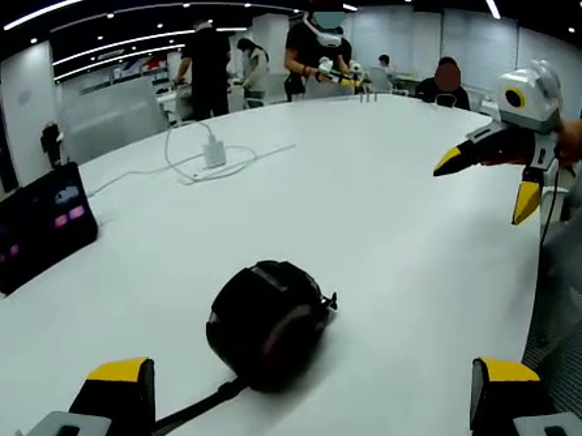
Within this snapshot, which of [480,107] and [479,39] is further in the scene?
[479,39]

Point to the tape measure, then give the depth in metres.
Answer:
[268, 324], 0.153 metres

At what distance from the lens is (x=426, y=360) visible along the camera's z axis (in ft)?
0.64

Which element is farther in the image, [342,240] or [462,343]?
[342,240]

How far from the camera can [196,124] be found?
1057 millimetres

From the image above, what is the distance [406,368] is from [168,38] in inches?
286.94

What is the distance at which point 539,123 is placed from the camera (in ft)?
0.64

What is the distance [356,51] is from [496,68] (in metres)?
3.54

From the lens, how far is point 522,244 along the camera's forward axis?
11.97 inches

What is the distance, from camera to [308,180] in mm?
510

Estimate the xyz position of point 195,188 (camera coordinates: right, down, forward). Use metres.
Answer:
(-0.186, -0.058, 0.512)

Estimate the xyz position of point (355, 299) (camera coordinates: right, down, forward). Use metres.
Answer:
(0.064, 0.082, 0.263)

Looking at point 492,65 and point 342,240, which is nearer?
point 342,240

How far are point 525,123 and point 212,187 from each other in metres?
0.51

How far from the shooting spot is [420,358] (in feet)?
0.65

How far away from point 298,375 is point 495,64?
617.6 centimetres

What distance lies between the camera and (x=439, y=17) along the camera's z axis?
4176 mm

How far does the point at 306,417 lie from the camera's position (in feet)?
0.55
